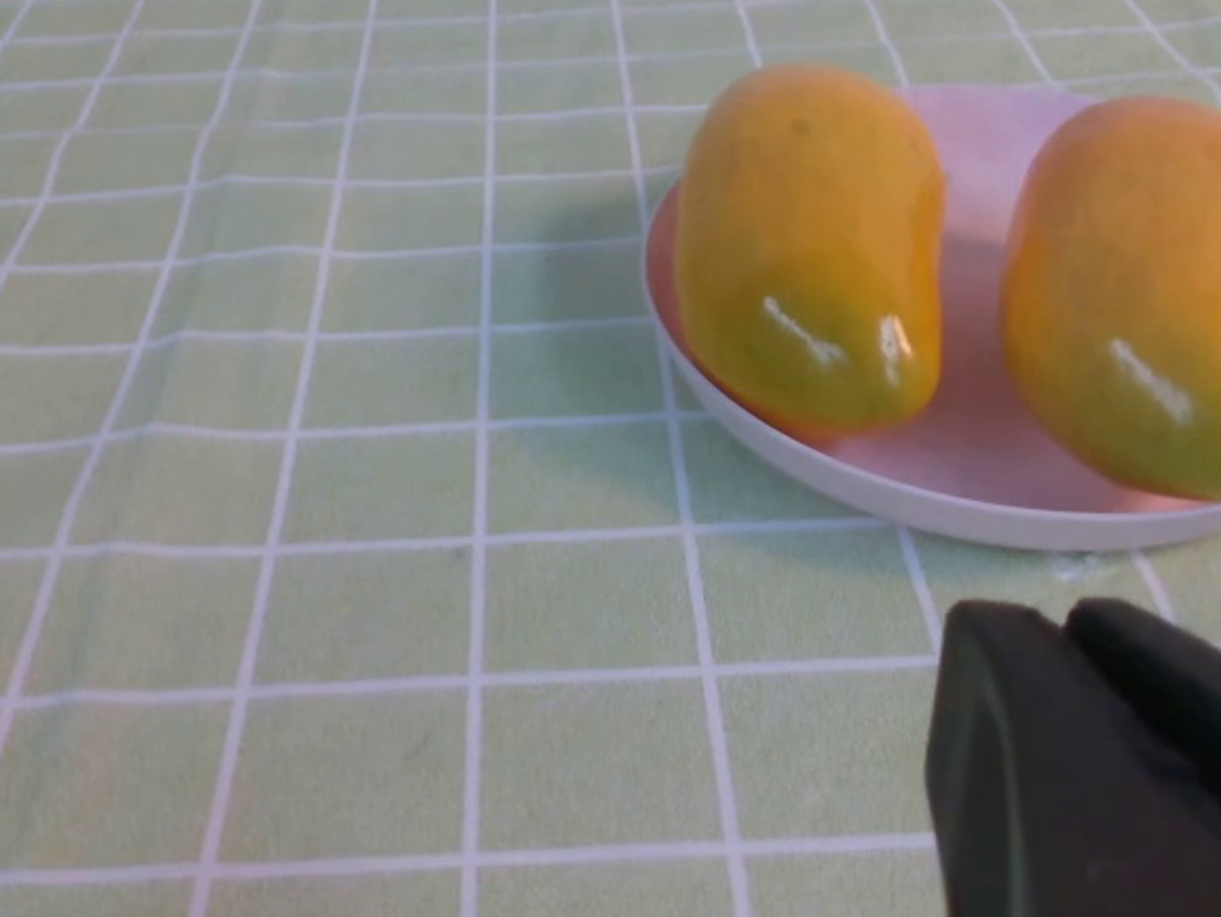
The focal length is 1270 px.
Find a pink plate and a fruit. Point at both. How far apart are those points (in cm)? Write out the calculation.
Pink plate: at (970, 472), depth: about 29.5 cm
Fruit: at (810, 199), depth: about 28.9 cm
Difference across the image: about 7.3 cm
Depth difference = 29.5 - 28.9 = 0.6 cm
Total distance = sqrt(difference across the image^2 + depth difference^2) = sqrt(7.3^2 + 0.6^2) = 7.3 cm
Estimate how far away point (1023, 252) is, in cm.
28.8
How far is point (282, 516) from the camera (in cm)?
30.1
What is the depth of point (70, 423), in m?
0.329
